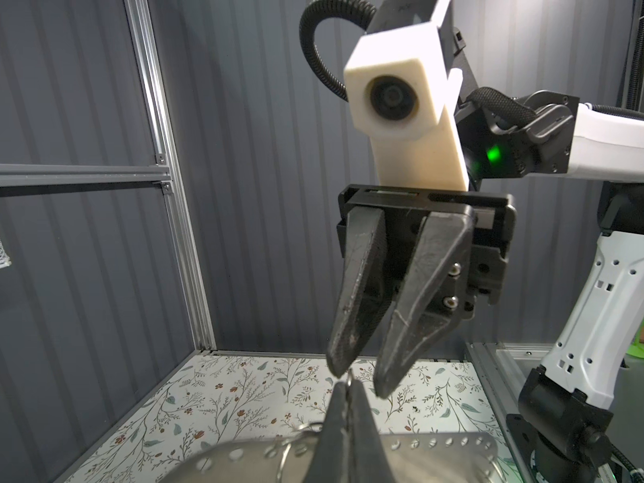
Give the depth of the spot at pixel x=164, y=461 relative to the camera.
18.8 inches
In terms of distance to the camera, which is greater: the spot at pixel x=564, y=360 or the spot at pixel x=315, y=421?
The spot at pixel x=315, y=421
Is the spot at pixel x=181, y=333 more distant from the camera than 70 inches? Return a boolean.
False
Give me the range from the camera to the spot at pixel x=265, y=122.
25.5 inches
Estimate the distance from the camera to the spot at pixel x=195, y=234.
30.3 inches
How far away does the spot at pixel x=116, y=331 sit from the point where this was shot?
23.8 inches
